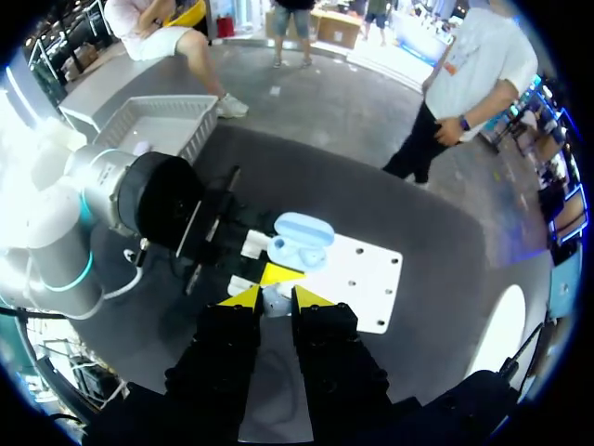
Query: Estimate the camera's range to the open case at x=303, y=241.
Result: ~156 mm
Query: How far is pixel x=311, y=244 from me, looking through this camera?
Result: ~155 mm
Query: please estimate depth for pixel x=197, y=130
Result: ~335 mm
